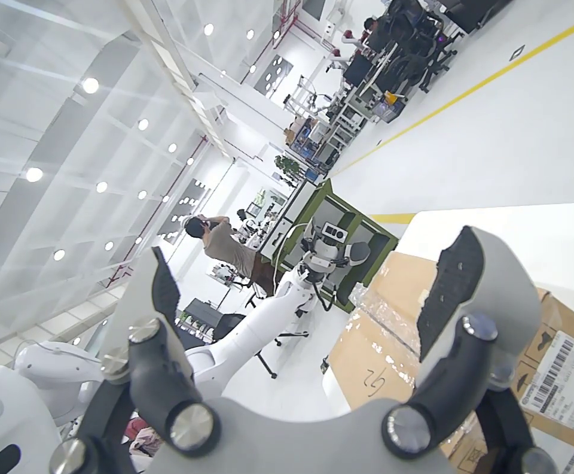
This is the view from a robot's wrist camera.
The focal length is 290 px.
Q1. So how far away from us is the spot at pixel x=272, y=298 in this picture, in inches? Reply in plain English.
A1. I'd say 27.2 inches.

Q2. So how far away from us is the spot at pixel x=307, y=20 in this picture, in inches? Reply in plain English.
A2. I'd say 239.9 inches.

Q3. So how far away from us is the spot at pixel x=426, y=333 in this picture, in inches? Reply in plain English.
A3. I'd say 3.5 inches.

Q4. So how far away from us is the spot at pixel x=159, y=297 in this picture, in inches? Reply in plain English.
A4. I'd say 4.0 inches.

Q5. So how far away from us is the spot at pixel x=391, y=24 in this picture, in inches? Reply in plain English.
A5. I'd say 137.7 inches.

